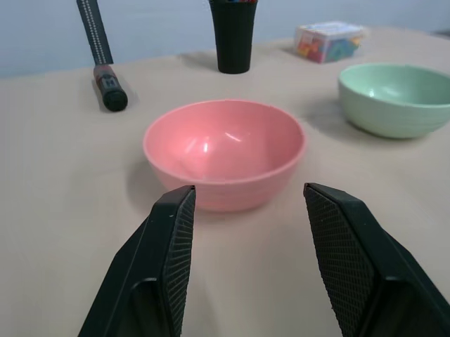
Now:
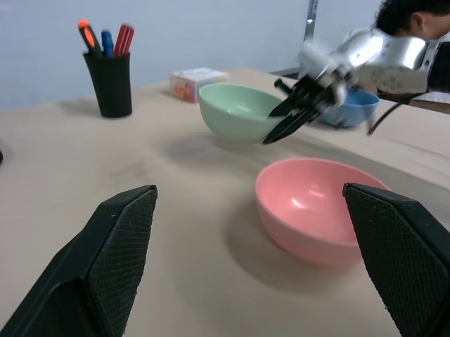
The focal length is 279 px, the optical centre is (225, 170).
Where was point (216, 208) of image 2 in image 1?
hidden
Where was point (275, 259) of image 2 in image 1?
hidden
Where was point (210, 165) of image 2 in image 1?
[332, 139]
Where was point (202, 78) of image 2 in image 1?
[335, 32]
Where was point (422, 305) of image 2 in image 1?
on the gripper
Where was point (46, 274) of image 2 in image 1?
on the gripper
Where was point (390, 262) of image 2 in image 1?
on the gripper
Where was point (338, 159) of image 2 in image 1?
out of view
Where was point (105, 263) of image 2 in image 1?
on the gripper
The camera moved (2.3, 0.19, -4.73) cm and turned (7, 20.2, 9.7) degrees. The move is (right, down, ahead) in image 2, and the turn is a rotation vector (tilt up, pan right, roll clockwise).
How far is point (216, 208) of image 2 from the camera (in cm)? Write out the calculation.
Match in image 1: hidden, so can't triangulate
Estimated depth: about 32.4 cm
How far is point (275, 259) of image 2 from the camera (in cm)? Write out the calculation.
Match in image 1: hidden, so can't triangulate
Estimated depth: about 26.1 cm
